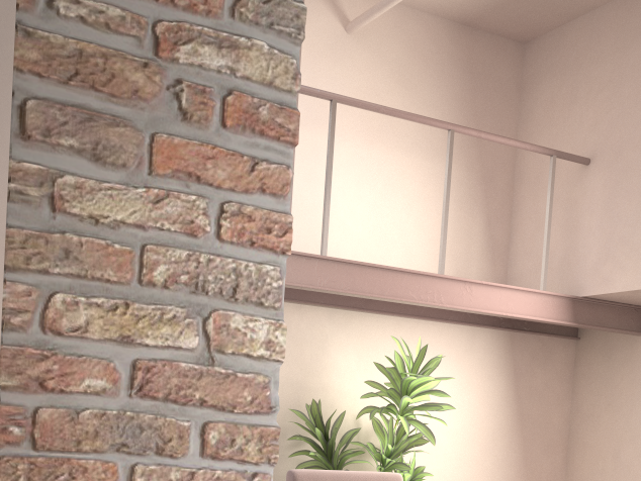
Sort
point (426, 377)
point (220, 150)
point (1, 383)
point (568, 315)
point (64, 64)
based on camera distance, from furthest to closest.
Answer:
point (568, 315)
point (426, 377)
point (220, 150)
point (64, 64)
point (1, 383)

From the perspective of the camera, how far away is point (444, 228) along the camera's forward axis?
615 cm

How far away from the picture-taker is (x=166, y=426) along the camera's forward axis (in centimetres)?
128

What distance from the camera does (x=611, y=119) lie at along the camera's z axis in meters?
6.72

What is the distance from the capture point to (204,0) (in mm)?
1407

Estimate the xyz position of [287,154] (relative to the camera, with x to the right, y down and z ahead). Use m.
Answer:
(-0.05, -0.12, 1.44)

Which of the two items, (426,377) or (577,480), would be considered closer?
(426,377)

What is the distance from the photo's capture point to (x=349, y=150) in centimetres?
684

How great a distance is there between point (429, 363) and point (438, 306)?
1.26ft

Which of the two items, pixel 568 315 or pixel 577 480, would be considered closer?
pixel 568 315

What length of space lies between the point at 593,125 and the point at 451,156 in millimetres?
1262

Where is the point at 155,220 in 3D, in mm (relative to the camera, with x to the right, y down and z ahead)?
(-231, -25, 1321)

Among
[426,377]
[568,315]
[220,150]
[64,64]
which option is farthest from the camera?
[568,315]

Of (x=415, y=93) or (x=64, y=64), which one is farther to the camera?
(x=415, y=93)

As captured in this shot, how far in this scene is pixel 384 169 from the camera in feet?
22.8

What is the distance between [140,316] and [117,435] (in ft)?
0.55

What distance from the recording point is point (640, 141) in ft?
21.1

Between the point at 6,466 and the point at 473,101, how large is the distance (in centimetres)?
658

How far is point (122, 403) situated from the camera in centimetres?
126

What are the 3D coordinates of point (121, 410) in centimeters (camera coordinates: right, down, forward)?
(-28, 23, 126)

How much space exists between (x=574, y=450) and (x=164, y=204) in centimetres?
661

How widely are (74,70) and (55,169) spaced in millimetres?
135

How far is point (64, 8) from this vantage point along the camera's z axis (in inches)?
51.4
